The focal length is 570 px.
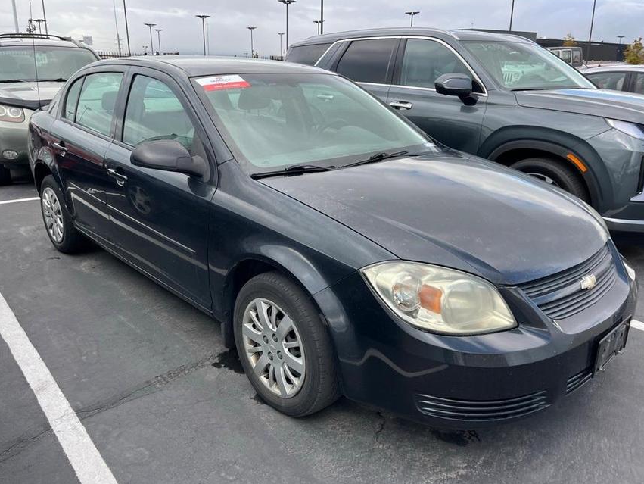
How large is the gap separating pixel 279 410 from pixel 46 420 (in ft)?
3.64

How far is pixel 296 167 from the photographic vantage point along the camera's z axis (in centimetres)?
294

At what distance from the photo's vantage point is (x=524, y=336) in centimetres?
217

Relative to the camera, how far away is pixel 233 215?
108 inches

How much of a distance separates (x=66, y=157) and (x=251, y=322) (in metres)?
2.45

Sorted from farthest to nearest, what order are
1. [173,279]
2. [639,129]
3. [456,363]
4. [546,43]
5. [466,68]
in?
[546,43], [466,68], [639,129], [173,279], [456,363]

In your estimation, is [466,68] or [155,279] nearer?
[155,279]

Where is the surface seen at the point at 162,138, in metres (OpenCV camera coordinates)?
(-0.92, -0.60, 3.28)

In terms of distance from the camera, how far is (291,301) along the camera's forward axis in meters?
2.44

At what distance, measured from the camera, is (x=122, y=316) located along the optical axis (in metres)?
3.78

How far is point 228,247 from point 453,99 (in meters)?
3.24

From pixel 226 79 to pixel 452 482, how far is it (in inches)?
95.3

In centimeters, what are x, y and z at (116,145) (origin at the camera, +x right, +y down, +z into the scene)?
(-134, -63, 369)

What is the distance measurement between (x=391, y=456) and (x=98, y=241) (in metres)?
2.76

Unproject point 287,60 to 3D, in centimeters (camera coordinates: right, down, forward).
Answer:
(-41, -215, 675)

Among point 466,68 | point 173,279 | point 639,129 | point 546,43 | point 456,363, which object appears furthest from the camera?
point 546,43

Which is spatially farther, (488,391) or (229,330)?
(229,330)

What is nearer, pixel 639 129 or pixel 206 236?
pixel 206 236

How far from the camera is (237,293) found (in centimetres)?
290

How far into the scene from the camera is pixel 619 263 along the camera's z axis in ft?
9.32

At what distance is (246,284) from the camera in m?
2.73

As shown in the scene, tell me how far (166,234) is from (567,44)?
56804 mm

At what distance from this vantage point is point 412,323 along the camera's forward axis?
2158 mm
